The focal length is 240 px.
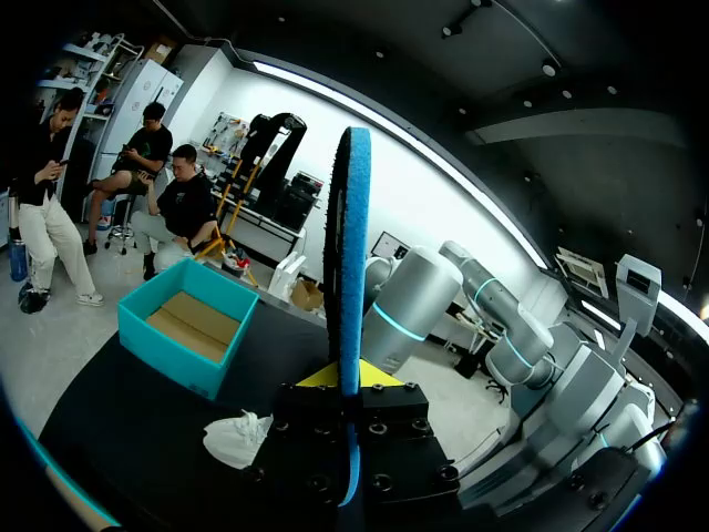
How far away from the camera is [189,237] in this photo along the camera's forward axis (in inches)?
55.98

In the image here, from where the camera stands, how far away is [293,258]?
283.7 centimetres

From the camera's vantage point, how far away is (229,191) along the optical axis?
2.401 meters

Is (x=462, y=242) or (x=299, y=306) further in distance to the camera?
(x=462, y=242)

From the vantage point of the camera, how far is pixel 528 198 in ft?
9.461

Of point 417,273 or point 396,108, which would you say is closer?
point 417,273

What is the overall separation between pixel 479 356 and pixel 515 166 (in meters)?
3.230

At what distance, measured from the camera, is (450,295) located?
0.311 metres

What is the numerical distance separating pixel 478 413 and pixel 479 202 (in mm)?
3214

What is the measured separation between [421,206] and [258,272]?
2483mm

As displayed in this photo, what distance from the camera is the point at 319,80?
7.095ft

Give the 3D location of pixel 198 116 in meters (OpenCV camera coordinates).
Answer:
(-2.281, -2.294, 2.330)

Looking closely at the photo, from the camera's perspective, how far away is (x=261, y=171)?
6.942 ft

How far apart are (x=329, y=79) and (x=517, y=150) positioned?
2693 millimetres

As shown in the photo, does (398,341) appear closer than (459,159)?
Yes

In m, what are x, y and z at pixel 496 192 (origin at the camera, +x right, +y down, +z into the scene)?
(2.136, -1.177, 2.854)

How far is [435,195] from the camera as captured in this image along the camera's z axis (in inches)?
126.60

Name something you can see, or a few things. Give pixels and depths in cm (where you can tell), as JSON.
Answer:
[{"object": "insole", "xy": [351, 277]}, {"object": "shoe", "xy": [239, 439], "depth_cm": 29.2}]
